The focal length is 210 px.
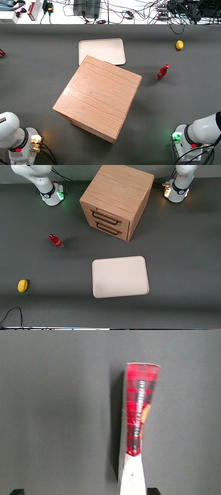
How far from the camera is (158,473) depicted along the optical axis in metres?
0.40

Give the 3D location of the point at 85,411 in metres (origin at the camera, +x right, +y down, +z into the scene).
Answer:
(-0.045, -0.001, 0.384)

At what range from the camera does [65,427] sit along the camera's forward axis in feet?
1.26

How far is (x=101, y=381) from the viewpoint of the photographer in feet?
1.25

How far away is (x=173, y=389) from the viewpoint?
1.262ft

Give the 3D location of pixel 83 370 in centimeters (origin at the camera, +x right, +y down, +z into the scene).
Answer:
(-5.0, -7.6, 37.7)

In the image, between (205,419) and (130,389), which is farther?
(205,419)

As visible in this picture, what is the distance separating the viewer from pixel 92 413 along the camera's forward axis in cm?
38.4

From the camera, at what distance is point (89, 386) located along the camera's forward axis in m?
0.38

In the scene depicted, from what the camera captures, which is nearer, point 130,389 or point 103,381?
point 130,389

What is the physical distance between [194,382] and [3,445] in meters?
0.38

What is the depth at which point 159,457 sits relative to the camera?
0.40 m

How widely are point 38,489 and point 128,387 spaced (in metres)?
0.27

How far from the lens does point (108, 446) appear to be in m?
0.39

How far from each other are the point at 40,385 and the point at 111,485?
23.3 centimetres

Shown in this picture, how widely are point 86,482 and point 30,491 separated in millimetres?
113

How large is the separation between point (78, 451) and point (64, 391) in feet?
0.38

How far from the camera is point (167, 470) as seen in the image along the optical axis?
398mm

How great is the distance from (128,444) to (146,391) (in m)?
0.07

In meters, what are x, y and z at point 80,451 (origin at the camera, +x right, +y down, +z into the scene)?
(-0.058, 0.075, 0.390)
